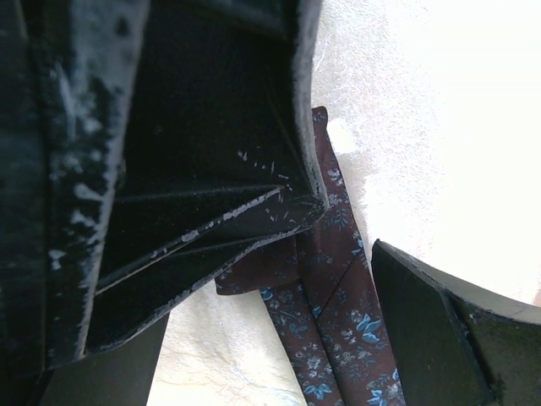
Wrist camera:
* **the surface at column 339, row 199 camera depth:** 15cm
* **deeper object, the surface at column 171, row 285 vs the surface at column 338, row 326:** The surface at column 338, row 326
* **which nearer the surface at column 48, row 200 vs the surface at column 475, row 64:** The surface at column 48, row 200
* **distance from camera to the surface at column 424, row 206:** 16cm
